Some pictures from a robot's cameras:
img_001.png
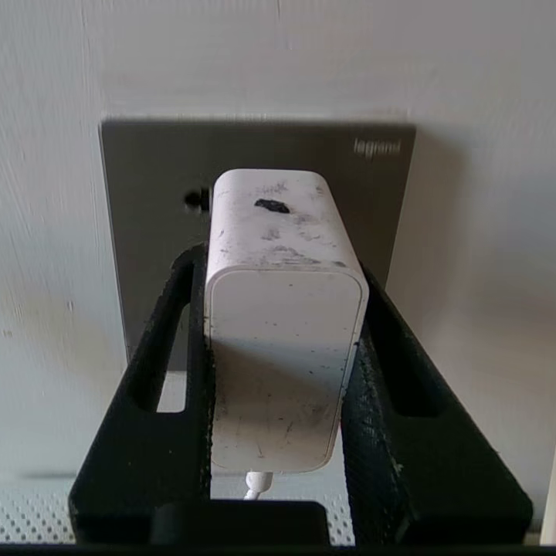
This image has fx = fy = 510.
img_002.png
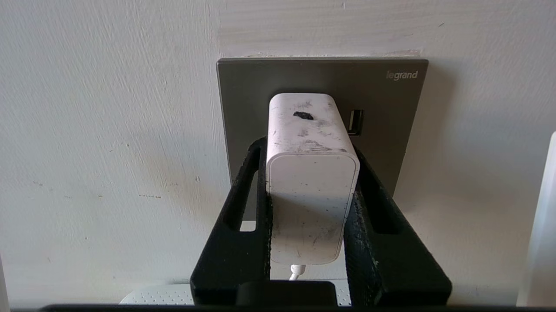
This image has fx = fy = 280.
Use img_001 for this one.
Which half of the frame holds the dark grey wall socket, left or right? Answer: left
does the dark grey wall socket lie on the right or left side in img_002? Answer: right
